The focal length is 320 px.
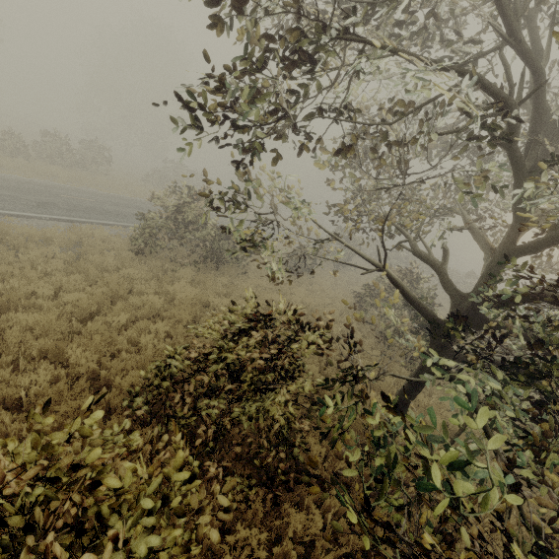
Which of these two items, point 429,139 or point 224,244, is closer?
point 429,139

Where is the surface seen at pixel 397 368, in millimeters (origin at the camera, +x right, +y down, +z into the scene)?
(4221, 3166, 11169)

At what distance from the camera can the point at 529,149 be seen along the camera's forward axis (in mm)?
5186

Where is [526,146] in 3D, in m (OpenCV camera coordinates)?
(4.11, -2.21, 5.20)

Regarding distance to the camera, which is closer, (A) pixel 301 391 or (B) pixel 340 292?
(A) pixel 301 391

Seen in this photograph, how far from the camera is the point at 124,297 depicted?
9.44 meters

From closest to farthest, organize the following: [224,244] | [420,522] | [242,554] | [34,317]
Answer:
[420,522], [242,554], [34,317], [224,244]

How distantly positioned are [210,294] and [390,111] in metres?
8.42

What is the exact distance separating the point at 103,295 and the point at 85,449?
6718mm

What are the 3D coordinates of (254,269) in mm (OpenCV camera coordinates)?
(-1284, -508, 16613)

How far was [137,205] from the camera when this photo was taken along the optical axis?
21.2 meters

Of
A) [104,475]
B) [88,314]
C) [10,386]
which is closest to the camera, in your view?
[104,475]

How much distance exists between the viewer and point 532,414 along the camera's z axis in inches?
130

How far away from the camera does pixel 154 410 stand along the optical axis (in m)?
5.69

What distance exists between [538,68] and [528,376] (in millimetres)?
4335

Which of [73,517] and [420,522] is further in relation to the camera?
[420,522]

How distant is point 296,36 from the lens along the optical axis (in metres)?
3.48

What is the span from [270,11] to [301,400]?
7155 mm

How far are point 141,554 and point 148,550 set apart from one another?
40mm

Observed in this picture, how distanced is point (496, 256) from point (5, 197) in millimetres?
17779

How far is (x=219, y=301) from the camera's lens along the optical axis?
435 inches

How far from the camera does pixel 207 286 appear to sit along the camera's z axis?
1213 cm
